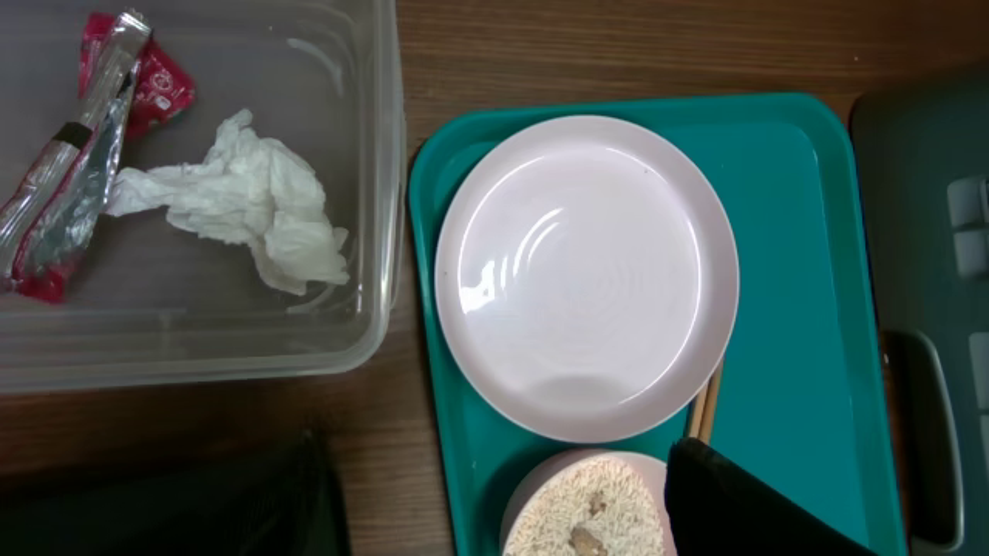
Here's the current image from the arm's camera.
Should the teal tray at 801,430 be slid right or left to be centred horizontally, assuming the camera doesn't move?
left
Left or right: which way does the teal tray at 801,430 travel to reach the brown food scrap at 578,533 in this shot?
left
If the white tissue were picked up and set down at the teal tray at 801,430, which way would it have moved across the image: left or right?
right
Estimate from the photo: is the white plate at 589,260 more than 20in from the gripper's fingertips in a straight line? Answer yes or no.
no
